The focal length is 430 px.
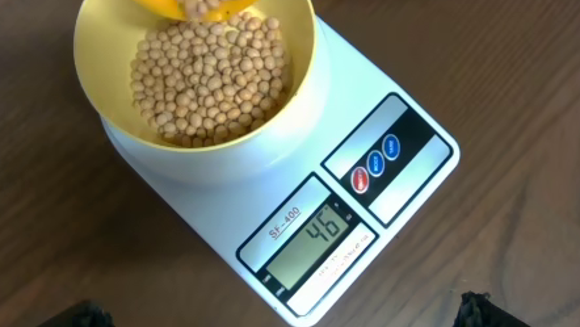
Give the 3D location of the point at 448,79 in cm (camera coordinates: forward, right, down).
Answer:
(29.7, 10.9, -5.8)

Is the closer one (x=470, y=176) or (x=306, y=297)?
(x=306, y=297)

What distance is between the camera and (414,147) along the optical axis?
267 millimetres

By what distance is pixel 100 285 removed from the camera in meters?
0.257

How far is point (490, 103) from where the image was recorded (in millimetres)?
293

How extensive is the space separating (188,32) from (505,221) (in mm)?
230

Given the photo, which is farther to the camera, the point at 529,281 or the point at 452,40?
the point at 452,40

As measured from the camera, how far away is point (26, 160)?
277 mm

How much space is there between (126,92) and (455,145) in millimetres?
201

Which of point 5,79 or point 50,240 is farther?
point 5,79

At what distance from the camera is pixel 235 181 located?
0.248 metres

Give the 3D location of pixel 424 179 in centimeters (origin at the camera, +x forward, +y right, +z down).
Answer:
(26.5, 8.3, 1.0)

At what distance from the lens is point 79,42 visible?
0.676 ft

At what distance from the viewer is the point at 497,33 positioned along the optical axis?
1.009 feet

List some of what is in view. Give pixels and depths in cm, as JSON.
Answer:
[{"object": "scale", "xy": [395, 206], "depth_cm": 25.9}]

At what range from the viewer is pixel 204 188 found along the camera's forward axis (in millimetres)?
249

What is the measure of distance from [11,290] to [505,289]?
0.304 metres

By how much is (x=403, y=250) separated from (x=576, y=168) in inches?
5.14
